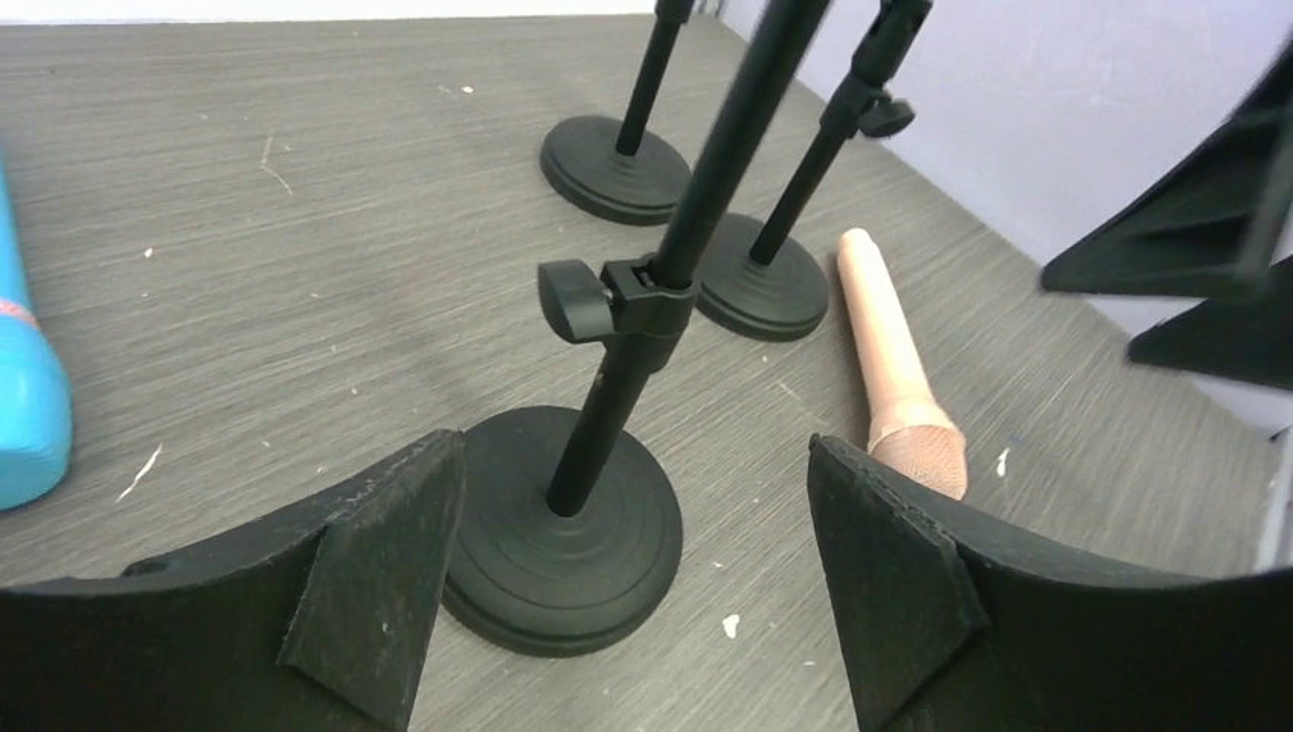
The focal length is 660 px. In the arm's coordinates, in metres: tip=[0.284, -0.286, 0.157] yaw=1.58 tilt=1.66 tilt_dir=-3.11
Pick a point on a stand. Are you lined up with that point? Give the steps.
Stand: at (673, 275)
Going straight down, the gripper lands at: (527, 674)
Gap right in the image ≈ 0.006 m
Gap up in the image ≈ 0.049 m
Image right, in the arm's axes = (cos(yaw), sin(yaw)) = (cos(1.58), sin(1.58)) = (-0.009, 1.000)
Image up, in the arm's axes = (-sin(yaw), cos(yaw)) = (-1.000, -0.009)
Move = gap right · image right + gap up · image up = 0.006 · (-0.009, 1.000) + 0.049 · (-1.000, -0.009) = (-0.049, 0.006) m
New position = tip + move = (0.284, -0.286) + (-0.049, 0.006) = (0.235, -0.280) m
Length of the move = √((-0.049)² + 0.006²) = 0.049 m
Lined up (within 0.02 m)? 0.049 ≥ 0.02, so no
